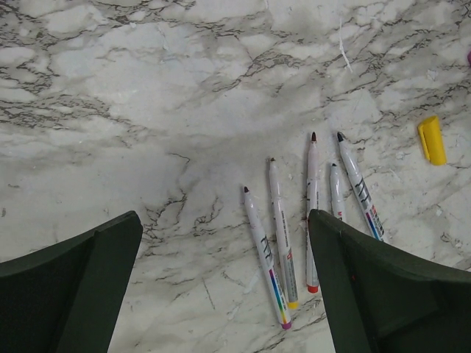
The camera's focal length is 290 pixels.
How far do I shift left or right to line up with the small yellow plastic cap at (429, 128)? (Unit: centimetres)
Just about 16.4 centimetres right.
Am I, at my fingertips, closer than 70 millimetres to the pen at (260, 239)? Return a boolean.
false
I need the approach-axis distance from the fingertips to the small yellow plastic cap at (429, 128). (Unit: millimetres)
Close to 98 millimetres.
